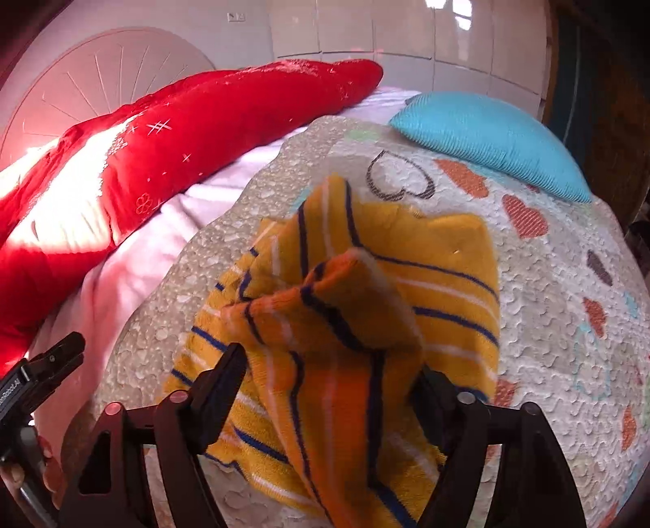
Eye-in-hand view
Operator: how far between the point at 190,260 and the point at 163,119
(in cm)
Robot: 25.5 cm
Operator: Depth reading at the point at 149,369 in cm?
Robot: 18.3 cm
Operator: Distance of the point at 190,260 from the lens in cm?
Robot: 25.6 cm
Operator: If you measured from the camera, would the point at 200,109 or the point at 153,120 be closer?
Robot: the point at 153,120
